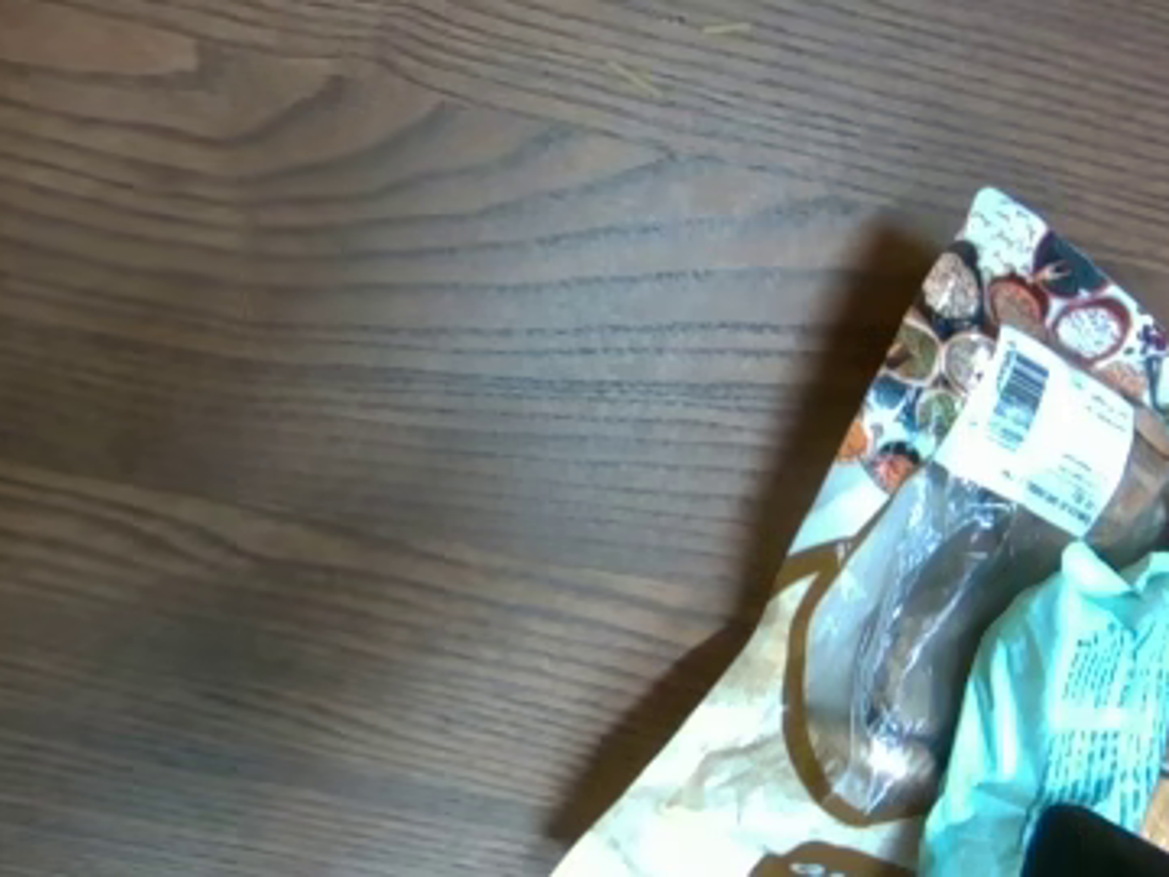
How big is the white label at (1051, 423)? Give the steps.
Physical size: about 3.7 cm
Edges: (1010, 500), (1078, 374)
Apparent size = sqrt((1078 - 1010)^2 + (500 - 374)^2) = 143 px
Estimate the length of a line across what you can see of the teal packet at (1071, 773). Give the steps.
Physical size: about 5.2 cm
Edges: (957, 740), (1150, 797)
Apparent size = sqrt((1150 - 957)^2 + (797 - 740)^2) = 201 px
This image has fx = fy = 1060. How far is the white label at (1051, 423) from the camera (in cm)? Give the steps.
Depth = focal length * physical size / apparent size = 1060 * 3.7 / 143 = 27.4 cm
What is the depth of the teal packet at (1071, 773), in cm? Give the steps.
Depth = focal length * physical size / apparent size = 1060 * 5.2 / 201 = 27.4 cm
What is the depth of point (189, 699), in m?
0.309
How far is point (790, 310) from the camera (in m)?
0.302
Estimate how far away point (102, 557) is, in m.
0.302
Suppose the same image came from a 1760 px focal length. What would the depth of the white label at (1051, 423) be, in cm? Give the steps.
Depth = focal length * physical size / apparent size = 1760 * 3.7 / 143 = 45.5 cm
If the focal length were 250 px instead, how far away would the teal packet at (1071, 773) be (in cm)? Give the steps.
Depth = focal length * physical size / apparent size = 250 * 5.2 / 201 = 6.5 cm
